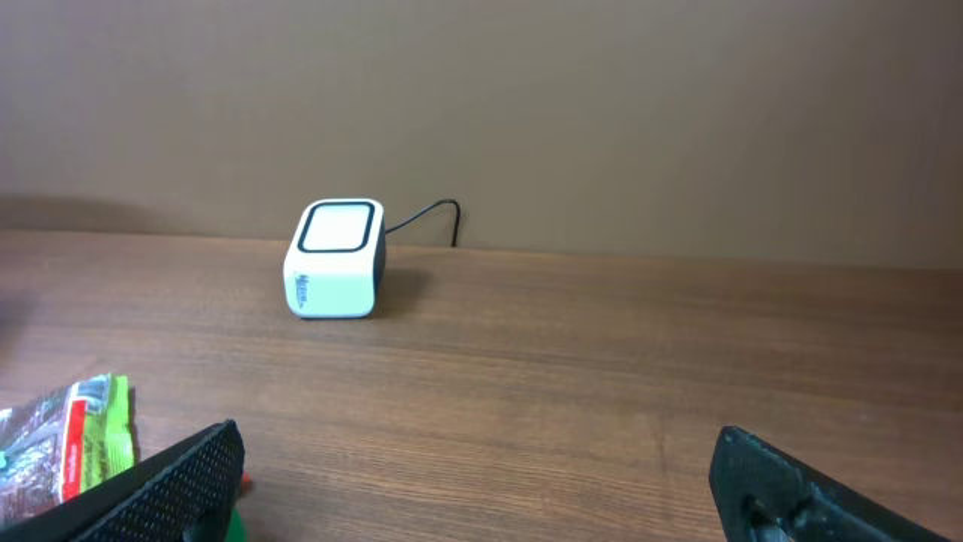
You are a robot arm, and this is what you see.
- State the lateral offset of the barcode at (92,389) with respect to the gripper tips.
- 0.290 metres to the left.
- Would a 0.1 metres advance of the TCP along its approach vector fall short of the barcode at (92,389)? True or false?
- True.
